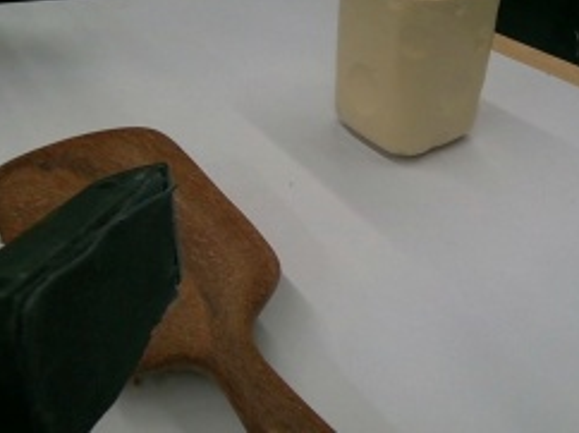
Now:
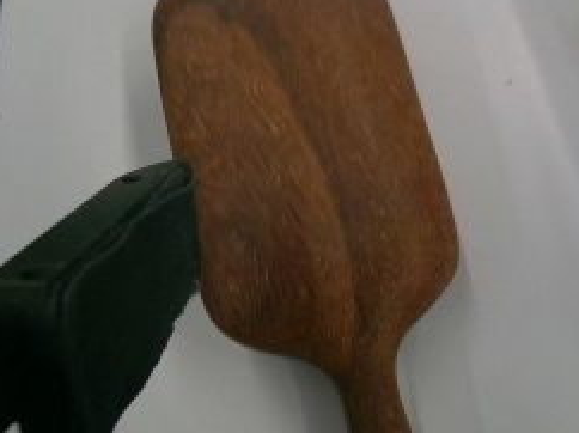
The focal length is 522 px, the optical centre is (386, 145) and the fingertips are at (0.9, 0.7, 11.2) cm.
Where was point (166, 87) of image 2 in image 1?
[2, 224]
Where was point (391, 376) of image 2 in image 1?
[250, 342]
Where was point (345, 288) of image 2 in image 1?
[190, 290]
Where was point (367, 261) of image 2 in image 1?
[203, 270]
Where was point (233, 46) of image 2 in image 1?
[57, 182]
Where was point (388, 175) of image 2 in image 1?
[203, 220]
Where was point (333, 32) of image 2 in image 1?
[135, 157]
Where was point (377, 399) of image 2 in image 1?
[244, 360]
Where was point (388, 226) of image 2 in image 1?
[213, 247]
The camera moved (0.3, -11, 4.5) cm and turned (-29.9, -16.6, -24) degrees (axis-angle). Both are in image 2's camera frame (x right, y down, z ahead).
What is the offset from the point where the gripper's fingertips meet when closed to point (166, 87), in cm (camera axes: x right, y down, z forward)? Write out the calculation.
In image 1: (2, 224)
Lens distortion: small
Corrected for the turn = (2, 224) rotated by (29.9, 16.6, 24) degrees = (223, -177)
Parallax in y = -177 − 87 = -264 px
Pixels from centre = -177 − 145 = -322 px
Depth = (focal length × move down − pixels from centre × move ahead) / parallax = (522 × (-11) − (-322) × 4.5) / (-264) = (-5742 − (-1449)) / (-264) = -4293 / (-264) = 16.3 cm
Right of the camera = (x − centre x) × depth / focal length = (166 − 386) × 16.3 / 522 = -6.9 cm
Down from the camera = (y − centre y) × depth / focal length = (87 − 145) × 16.3 / 522 = -1.8 cm
From the fingertips = (right, down, depth) − fingertips = (-6.9, -1.8, 16.3) − (0.9, 0.7, 11.2) = (-7.8, -2.5, 5.1) cm
Between the fingers? no
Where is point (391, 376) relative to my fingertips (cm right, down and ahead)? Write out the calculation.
In image 1: (250, 342)
Lens distortion: small
Corrected for the turn = (250, 342) rotated by (29.9, 16.6, 24) degrees = (398, 28)
Parallax in y = 28 − 376 = -348 px
Pixels from centre = 28 − 145 = -117 px
Depth = (focal length × move down − pixels from centre × move ahead) / parallax = (522 × (-11) − (-117) × 4.5) / (-348) = (-5742 − (-526.5)) / (-348) = -5215.5 / (-348) = 15.0 cm
Right of the camera = (x − centre x) × depth / focal length = (391 − 386) × 15.0 / 522 = 0.1 cm
Down from the camera = (y − centre y) × depth / focal length = (376 − 145) × 15.0 / 522 = 6.6 cm
From the fingertips = (right, down, depth) − fingertips = (0.1, 6.6, 15.0) − (0.9, 0.7, 11.2) = (-0.8, 5.9, 3.8) cm
Between the fingers? no
